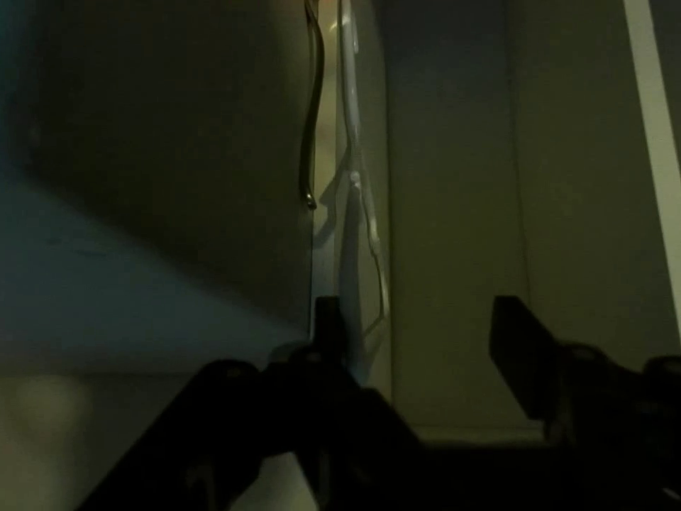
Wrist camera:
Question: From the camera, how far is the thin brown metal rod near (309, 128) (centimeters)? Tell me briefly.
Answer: Approximately 29.9 cm.

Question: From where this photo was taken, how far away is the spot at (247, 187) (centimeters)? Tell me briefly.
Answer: Estimated at 20.0 cm.

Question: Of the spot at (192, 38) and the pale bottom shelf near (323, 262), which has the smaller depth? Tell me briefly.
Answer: the spot at (192, 38)

